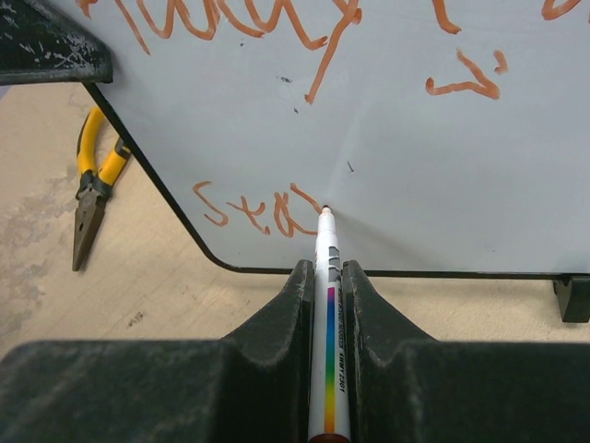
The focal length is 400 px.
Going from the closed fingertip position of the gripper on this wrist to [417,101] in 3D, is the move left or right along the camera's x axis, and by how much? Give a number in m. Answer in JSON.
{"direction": "right", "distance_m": 0.035}

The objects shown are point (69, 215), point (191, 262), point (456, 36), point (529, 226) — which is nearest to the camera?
point (456, 36)

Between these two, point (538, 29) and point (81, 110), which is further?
point (81, 110)

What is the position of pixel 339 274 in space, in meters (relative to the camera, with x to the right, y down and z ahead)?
(0.016, 0.019, 0.141)

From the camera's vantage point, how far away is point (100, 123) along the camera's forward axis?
0.400m

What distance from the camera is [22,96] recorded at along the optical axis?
0.477m

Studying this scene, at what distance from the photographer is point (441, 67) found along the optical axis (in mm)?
139

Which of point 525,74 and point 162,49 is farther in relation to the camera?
point 162,49

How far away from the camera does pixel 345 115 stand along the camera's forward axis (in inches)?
6.43

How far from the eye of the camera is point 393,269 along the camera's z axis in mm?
235

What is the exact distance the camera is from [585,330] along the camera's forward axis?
20.4 cm

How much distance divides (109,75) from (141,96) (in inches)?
0.54

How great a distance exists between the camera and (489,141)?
0.515 feet

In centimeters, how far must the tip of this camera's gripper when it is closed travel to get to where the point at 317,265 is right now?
1.3

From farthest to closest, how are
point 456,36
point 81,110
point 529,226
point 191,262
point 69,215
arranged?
point 81,110, point 69,215, point 191,262, point 529,226, point 456,36

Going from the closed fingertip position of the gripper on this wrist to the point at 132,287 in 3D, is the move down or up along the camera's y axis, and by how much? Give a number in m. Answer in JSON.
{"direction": "down", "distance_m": 0.022}

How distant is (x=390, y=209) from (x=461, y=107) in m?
0.064

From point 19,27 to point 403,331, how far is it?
6.52 inches

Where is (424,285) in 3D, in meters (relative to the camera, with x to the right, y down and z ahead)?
(0.082, 0.040, 0.244)

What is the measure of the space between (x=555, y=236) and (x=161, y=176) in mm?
202

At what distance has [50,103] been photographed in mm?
451

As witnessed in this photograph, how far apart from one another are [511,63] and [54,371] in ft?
0.498

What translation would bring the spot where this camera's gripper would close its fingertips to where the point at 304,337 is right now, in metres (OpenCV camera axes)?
(-0.010, 0.003, -0.040)

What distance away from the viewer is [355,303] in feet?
0.356

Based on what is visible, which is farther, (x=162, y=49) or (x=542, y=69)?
(x=162, y=49)

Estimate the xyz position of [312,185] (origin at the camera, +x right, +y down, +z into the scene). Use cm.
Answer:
(0.9, -1.7, 19.8)

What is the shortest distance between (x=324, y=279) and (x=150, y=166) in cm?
12.1
